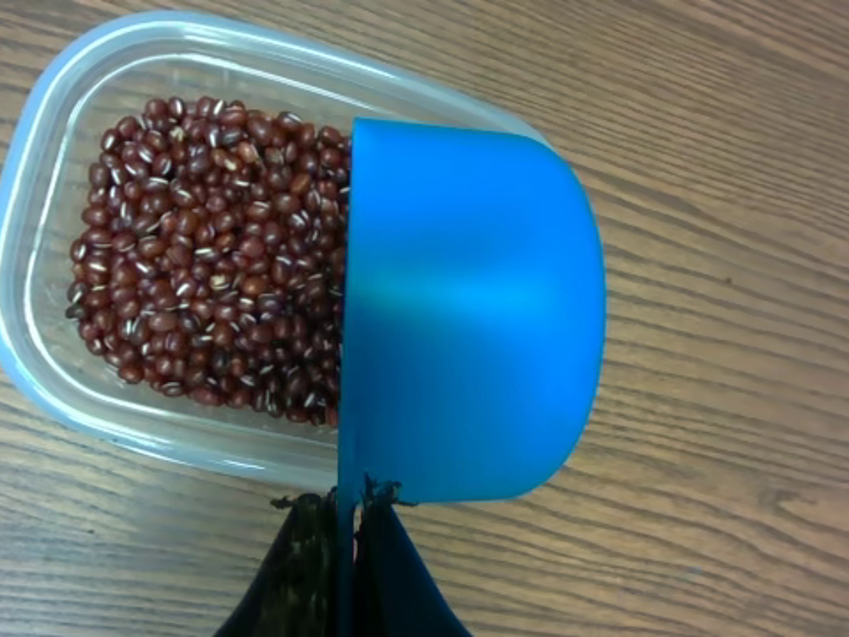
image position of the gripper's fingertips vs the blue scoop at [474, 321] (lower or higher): Lower
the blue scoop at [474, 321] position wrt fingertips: Right 1 inch; up 1 inch; forward 1 inch
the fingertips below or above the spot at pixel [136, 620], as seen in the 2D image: Above
